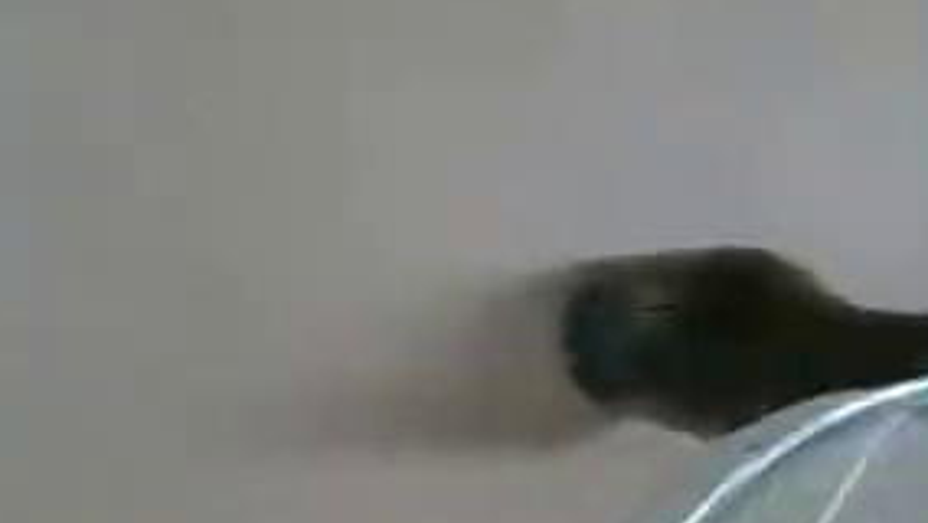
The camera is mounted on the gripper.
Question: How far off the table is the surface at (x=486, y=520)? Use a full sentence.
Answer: The surface at (x=486, y=520) is 0.0 in above the table.

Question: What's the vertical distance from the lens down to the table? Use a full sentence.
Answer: The lens's height over the table is 24.5 in.

